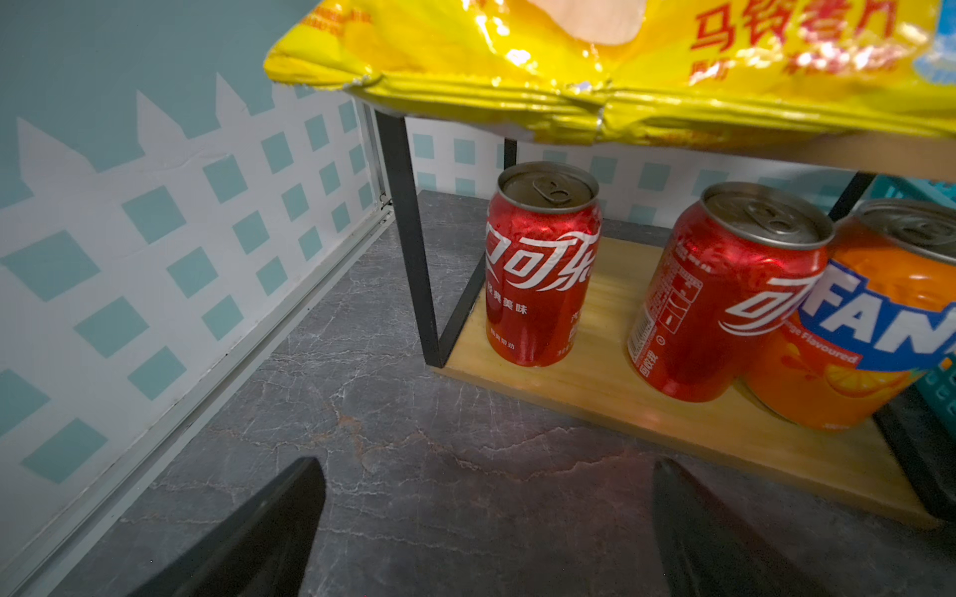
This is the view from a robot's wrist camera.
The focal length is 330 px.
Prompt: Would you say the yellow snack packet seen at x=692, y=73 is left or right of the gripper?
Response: right

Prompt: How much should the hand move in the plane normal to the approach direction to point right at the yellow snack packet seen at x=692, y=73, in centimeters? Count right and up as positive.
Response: 4.9, 9.5

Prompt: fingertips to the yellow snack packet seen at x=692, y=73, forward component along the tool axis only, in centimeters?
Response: 2.7

